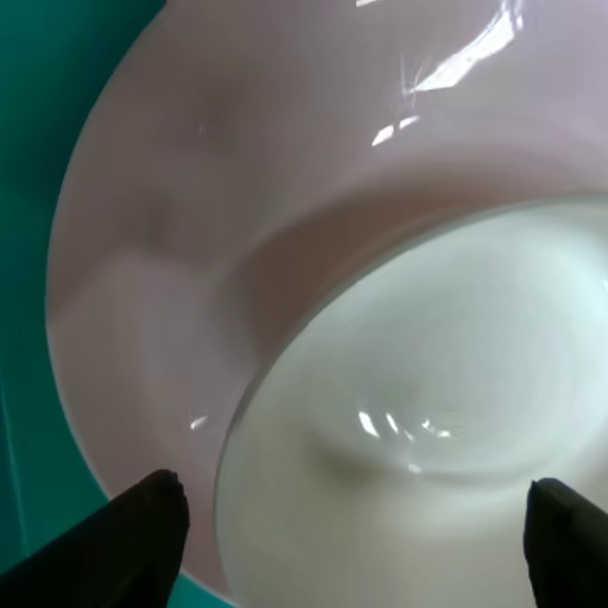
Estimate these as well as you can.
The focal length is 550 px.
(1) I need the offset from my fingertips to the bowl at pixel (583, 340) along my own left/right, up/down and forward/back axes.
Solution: right 60 mm; up 1 mm; forward 54 mm
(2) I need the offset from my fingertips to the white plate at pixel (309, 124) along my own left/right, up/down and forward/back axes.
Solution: left 10 mm; up 55 mm; forward 52 mm
